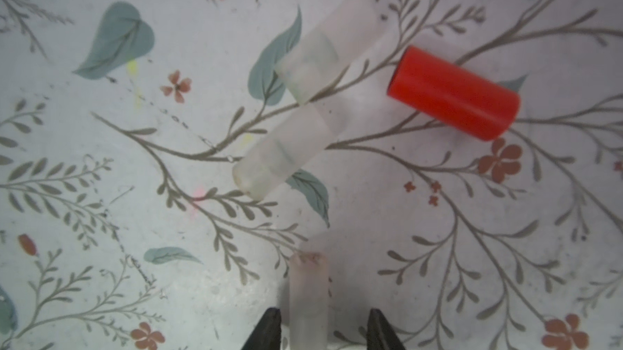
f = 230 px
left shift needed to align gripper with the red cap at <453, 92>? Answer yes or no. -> No.
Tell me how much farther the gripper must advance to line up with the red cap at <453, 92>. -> Still 1.5 cm.
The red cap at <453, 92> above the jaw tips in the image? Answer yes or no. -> Yes.
